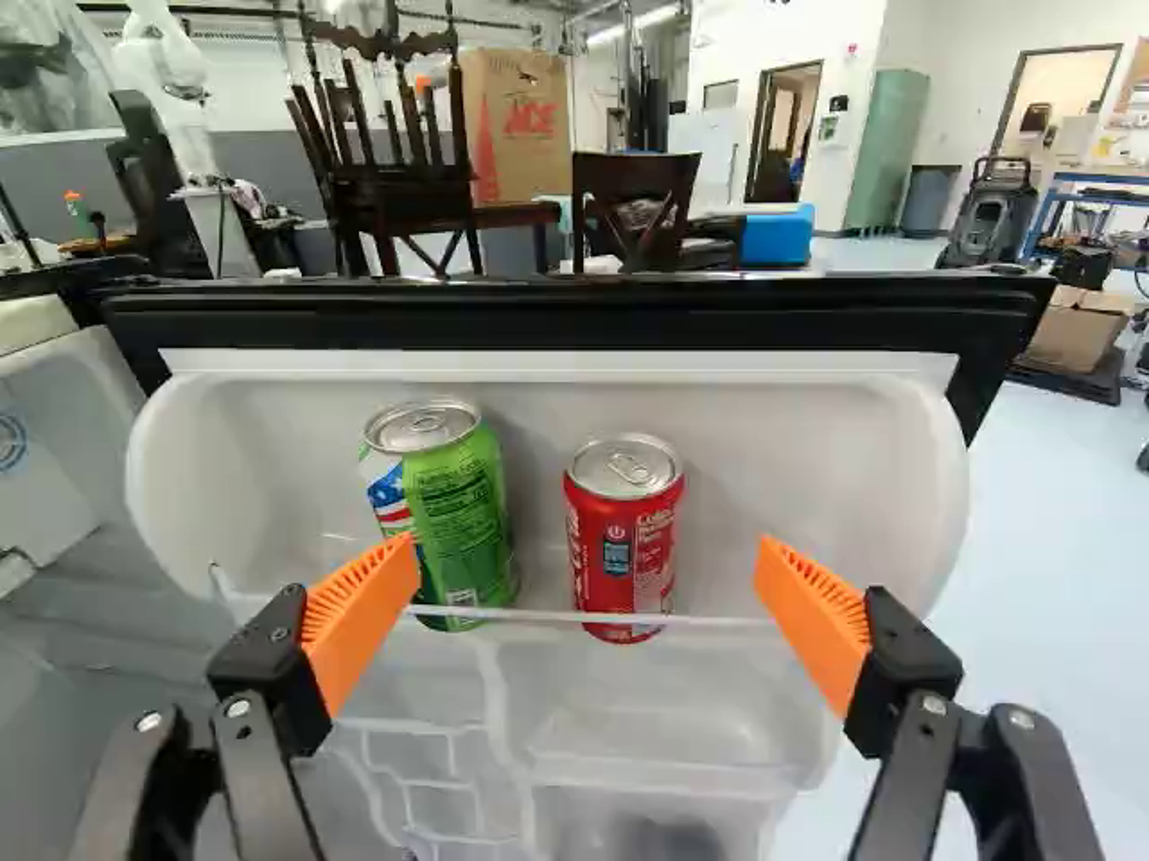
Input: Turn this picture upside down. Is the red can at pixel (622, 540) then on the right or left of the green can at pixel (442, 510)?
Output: left
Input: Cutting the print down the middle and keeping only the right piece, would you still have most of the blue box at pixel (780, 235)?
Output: yes
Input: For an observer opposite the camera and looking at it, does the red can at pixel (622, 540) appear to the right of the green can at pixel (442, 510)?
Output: no
